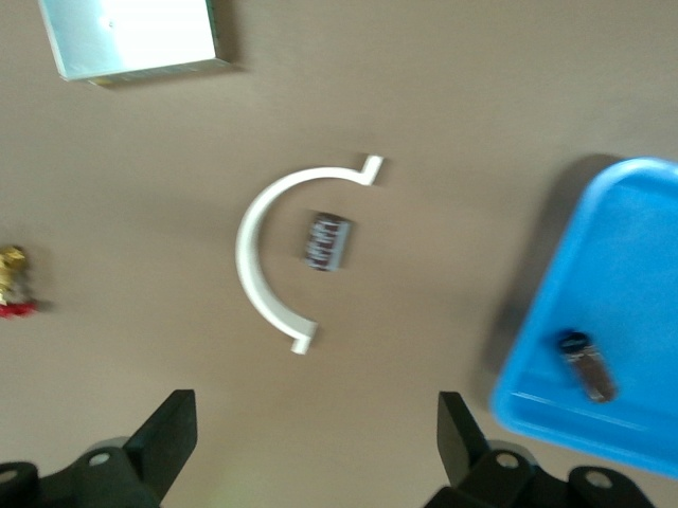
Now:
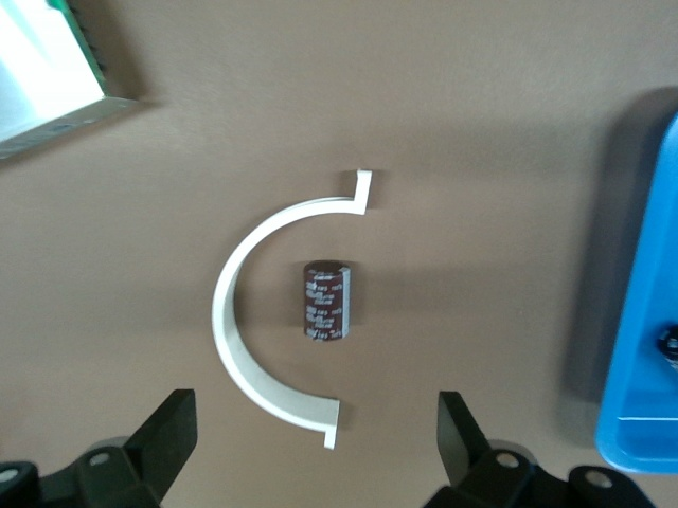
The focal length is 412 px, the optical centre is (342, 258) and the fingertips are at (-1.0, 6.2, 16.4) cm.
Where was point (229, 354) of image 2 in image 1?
[246, 263]
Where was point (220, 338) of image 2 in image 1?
[243, 249]
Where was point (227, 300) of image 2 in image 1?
[255, 223]
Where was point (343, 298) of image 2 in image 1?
[339, 243]
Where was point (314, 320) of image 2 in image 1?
[312, 252]
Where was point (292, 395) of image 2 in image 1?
[282, 309]
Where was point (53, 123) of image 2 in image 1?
[174, 66]
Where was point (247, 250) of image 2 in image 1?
[278, 191]
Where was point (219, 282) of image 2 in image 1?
[253, 209]
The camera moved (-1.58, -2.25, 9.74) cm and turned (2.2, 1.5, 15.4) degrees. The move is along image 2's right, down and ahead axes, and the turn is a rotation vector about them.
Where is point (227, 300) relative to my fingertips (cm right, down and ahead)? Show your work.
Same point in image 1: (255, 223)
Lens distortion: small
With the camera's turn undone = (255, 223) rotated by (-2.2, -1.5, -15.4) degrees = (240, 264)
Parallax in y = 264 − 300 = -36 px
Pixels from centre = 264 − 258 = 6 px
Depth = (focal length × move down − pixels from centre × move ahead) / parallax = (412 × (-2.25) − 6 × 9.74) / (-36) = (-927 − 58.44) / (-36) = -985.44 / (-36) = 27.4 cm
Right of the camera = (x − centre x) × depth / focal length = (227 − 342) × 27.4 / 412 = -7.6 cm
Down from the camera = (y − centre y) × depth / focal length = (300 − 258) × 27.4 / 412 = 2.8 cm
Offset = (right, down, depth) − fingertips = (-7.6, 2.8, 27.4) − (-1.0, 6.2, 16.4) = (-6.6, -3.4, 11.0) cm
Would closing now pinch that exact spot? no
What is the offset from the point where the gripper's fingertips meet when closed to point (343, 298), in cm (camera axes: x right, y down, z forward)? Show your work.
Same point in image 1: (339, 243)
Lens distortion: small
With the camera's turn undone = (339, 243) rotated by (-2.2, -1.5, -15.4) degrees = (327, 261)
Parallax in y = 261 − 298 = -37 px
Pixels from centre = 261 − 258 = 3 px
Depth = (focal length × move down − pixels from centre × move ahead) / parallax = (412 × (-2.25) − 3 × 9.74) / (-37) = (-927 − 29.22) / (-37) = -956.22 / (-37) = 25.8 cm
Right of the camera = (x − centre x) × depth / focal length = (343 − 342) × 25.8 / 412 = 0.1 cm
Down from the camera = (y − centre y) × depth / focal length = (298 − 258) × 25.8 / 412 = 2.5 cm
Offset = (right, down, depth) − fingertips = (0.1, 2.5, 25.8) − (-1.0, 6.2, 16.4) = (1.1, -3.7, 9.4) cm
Would closing now pinch that exact spot? no
